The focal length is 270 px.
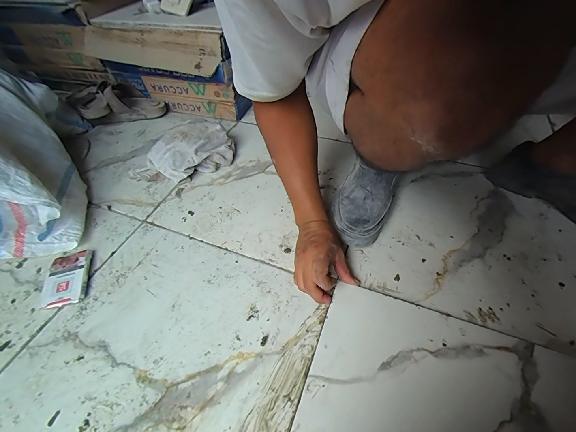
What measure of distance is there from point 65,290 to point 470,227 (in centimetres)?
72.6

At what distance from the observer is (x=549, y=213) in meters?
0.514

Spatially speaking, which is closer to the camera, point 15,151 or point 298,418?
point 298,418

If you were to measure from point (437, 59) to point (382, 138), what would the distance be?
81mm

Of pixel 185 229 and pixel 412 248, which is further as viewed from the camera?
pixel 185 229

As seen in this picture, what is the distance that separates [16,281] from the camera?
48.0 cm

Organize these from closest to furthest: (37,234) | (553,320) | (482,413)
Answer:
(482,413) → (553,320) → (37,234)

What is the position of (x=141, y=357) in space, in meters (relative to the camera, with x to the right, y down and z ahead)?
(-0.209, 0.203, 0.382)

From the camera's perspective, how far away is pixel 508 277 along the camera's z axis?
43.6cm

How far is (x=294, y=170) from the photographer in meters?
0.426

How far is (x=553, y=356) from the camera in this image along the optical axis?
0.359 m

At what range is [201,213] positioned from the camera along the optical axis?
55.7 centimetres

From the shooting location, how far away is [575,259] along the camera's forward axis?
0.452 meters

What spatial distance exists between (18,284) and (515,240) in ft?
2.913

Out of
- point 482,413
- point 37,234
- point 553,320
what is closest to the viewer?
point 482,413

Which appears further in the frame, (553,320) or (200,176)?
(200,176)

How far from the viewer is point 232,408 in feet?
1.111

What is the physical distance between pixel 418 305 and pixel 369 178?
0.752ft

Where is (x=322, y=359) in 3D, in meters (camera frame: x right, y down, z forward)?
(0.047, 0.195, 0.365)

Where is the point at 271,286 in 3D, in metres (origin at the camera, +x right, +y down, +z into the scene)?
(-0.027, 0.117, 0.444)

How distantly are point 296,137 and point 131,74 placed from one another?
0.680 meters

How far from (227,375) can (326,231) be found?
0.814 feet

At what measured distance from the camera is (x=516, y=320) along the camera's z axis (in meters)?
0.392
